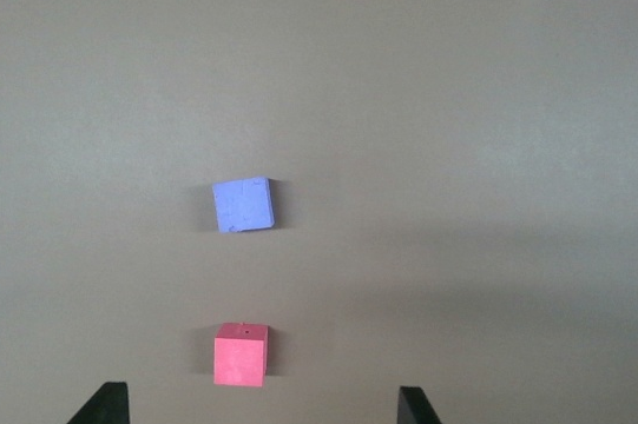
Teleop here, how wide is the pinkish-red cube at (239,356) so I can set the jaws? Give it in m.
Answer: 0.064
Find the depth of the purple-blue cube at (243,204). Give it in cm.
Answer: 52.9
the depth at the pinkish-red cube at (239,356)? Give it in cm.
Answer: 55.2
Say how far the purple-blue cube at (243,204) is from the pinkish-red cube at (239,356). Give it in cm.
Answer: 18.3
